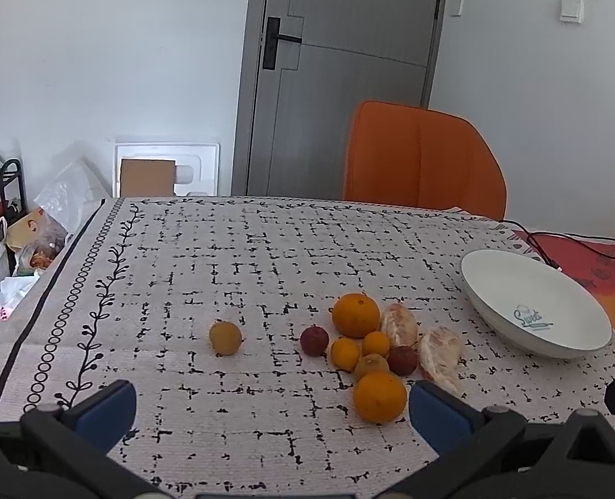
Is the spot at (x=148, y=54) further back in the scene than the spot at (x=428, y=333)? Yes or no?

yes

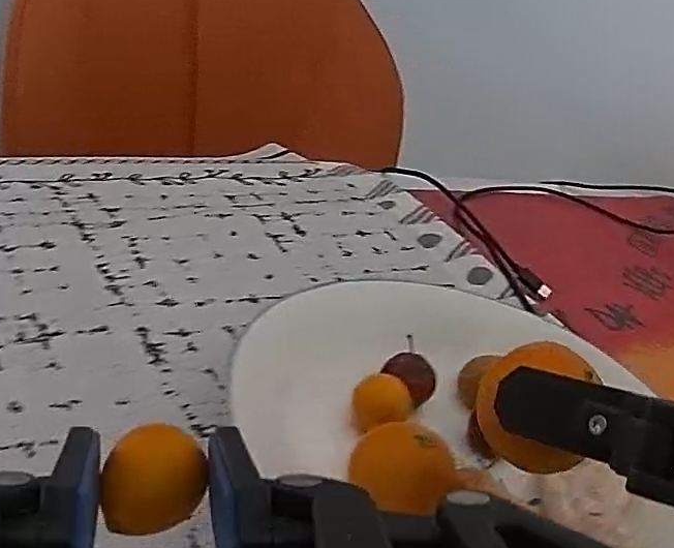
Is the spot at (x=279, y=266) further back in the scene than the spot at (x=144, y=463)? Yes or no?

yes

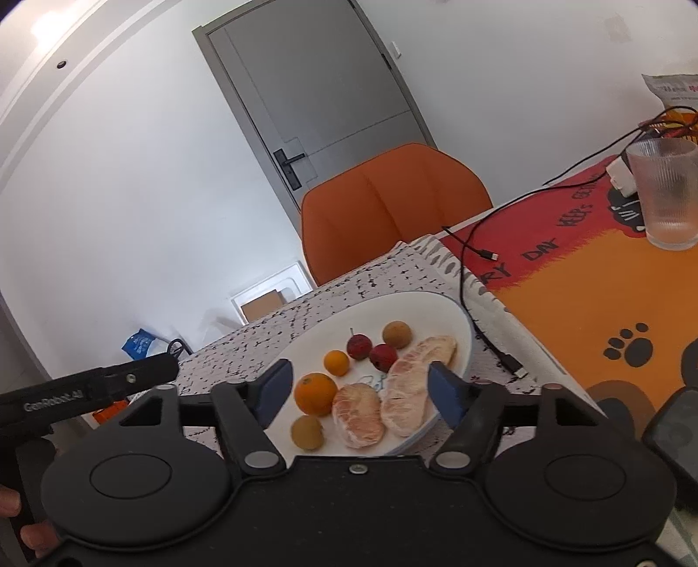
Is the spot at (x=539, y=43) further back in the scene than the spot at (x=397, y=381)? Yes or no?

yes

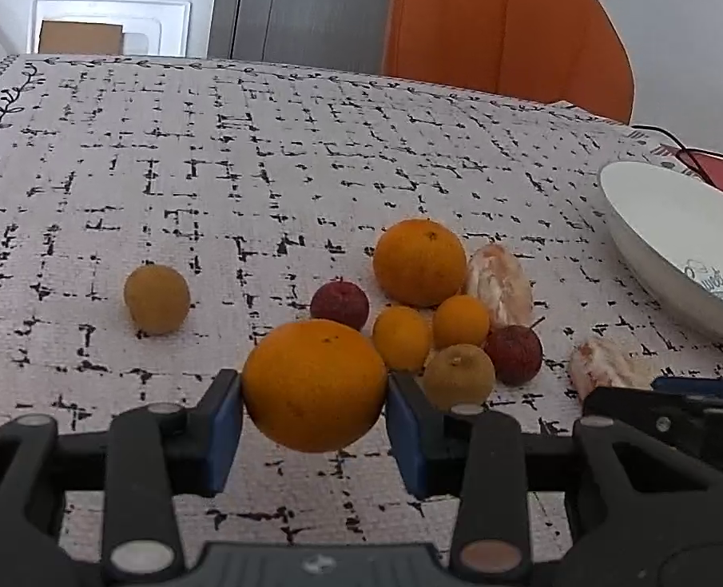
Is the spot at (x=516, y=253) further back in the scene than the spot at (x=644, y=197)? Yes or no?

no

